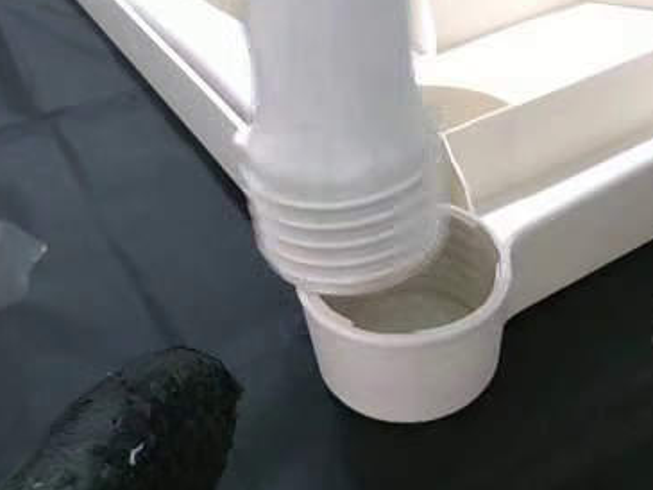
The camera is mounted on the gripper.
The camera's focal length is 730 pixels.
<question>Is the surface at x=70, y=456 nearer than 3 centimeters to the camera or not? Yes or no?</question>
<answer>no</answer>
<question>How far away does the surface at x=396, y=135 sit from the point where this was shot? Answer in a sentence.</question>
<answer>The surface at x=396, y=135 lies at roughly 13.6 centimeters from the camera.</answer>
<question>The surface at x=546, y=321: more than 40 centimeters from the lens or not? Yes or no?</question>
<answer>no</answer>
<question>How much farther than the surface at x=594, y=188 is the surface at x=88, y=294 from the camera? Answer in a sentence.</question>
<answer>In this image, the surface at x=88, y=294 is behind the surface at x=594, y=188 by roughly 5.2 centimeters.</answer>
